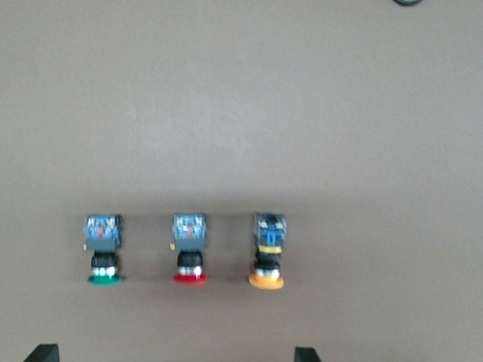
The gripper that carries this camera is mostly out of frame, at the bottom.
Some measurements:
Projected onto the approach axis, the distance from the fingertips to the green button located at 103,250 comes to 28 cm.
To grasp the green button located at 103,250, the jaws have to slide left.
